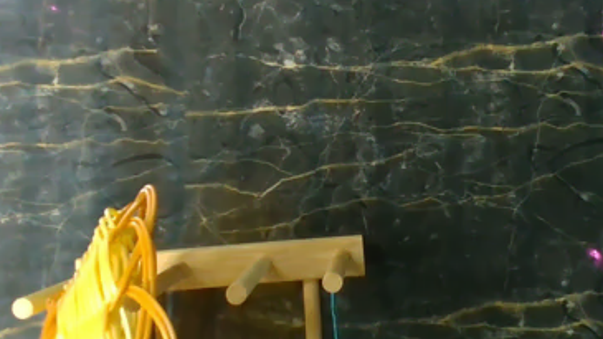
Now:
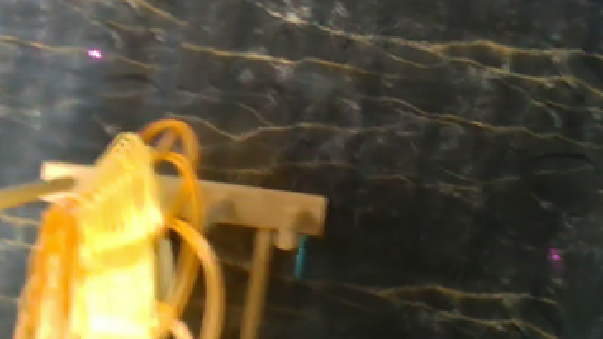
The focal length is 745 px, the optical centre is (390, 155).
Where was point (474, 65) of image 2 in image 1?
[480, 71]
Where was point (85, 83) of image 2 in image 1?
[97, 173]
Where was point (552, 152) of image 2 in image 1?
[579, 141]
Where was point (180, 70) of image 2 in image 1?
[189, 139]
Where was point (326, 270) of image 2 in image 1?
[376, 310]
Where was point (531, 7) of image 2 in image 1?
[524, 2]
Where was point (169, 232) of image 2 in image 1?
moved
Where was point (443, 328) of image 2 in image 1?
out of view
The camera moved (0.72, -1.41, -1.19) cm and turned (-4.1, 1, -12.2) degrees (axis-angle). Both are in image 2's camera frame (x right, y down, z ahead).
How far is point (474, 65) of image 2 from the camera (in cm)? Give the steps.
Match in image 1: (480, 71)
Lens distortion: small
With the camera's turn undone = (480, 71) rotated by (4.1, -1, 12.2) degrees = (489, 37)
Parallax in y = 37 − 65 = -28 px
Pixels from centre = 37 − 155 = -118 px
Depth = (focal length × move down − pixels from centre × move ahead) ÷ parallax = (745 × (-1.41) − (-118) × (-1.19)) ÷ (-28) = (-1050.45 − 140.42) ÷ (-28) = -1190.87 ÷ (-28) = 42.5 cm
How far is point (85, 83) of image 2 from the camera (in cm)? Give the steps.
Match in image 1: (97, 173)
Lens distortion: small
With the camera's turn undone = (97, 173) rotated by (4.1, -1, 12.2) degrees = (89, 56)
Parallax in y = 56 − 83 = -27 px
Pixels from centre = 56 − 155 = -99 px
Depth = (focal length × move down − pixels from centre × move ahead) ÷ parallax = (745 × (-1.41) − (-99) × (-1.19)) ÷ (-27) = (-1050.45 − 117.81) ÷ (-27) = -1168.26 ÷ (-27) = 43.3 cm
